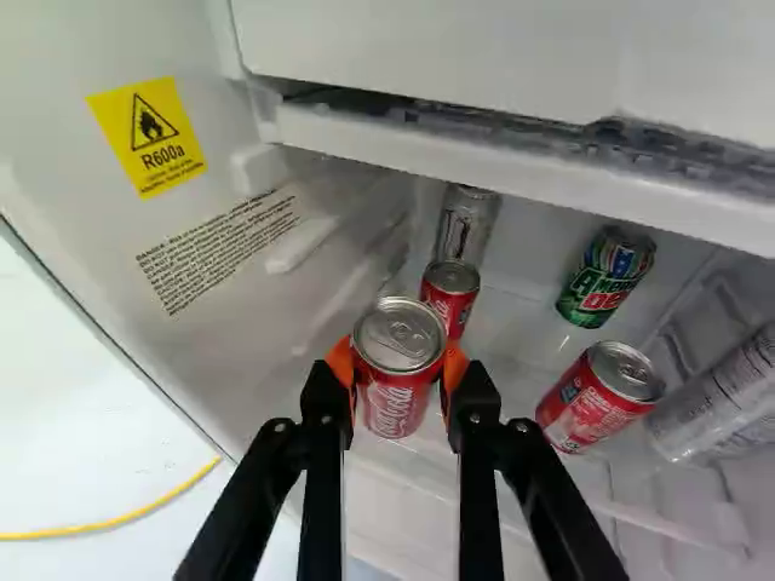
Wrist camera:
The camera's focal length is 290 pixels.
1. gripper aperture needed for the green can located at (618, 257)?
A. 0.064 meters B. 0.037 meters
A
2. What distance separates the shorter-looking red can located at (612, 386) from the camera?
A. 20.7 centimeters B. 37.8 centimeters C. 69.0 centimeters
A
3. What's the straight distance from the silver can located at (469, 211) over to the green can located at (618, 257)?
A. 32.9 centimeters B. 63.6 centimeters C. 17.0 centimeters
C
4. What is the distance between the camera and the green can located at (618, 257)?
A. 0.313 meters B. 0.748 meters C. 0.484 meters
A
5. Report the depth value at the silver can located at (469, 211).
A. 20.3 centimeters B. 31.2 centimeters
B
